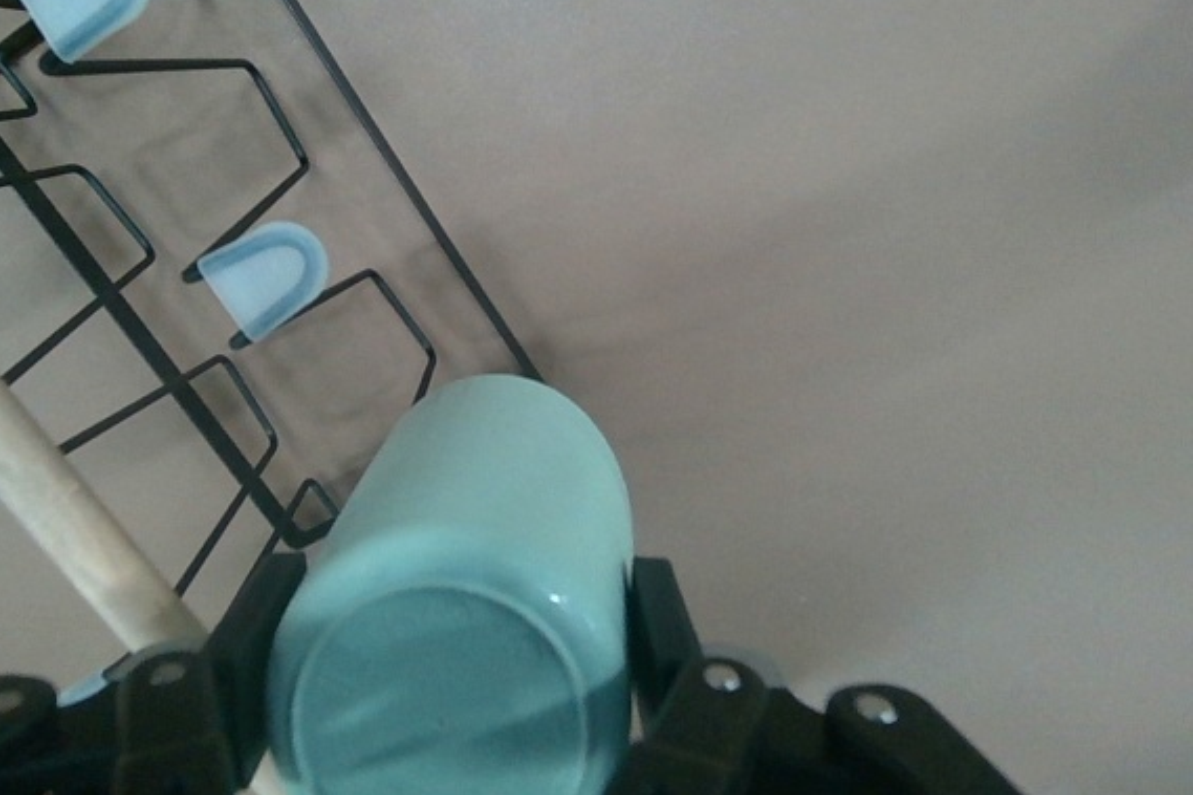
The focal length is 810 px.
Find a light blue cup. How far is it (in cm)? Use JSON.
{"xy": [449, 651], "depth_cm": 11.7}
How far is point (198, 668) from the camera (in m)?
0.113
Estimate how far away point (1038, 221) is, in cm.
31.6
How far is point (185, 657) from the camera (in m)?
0.117
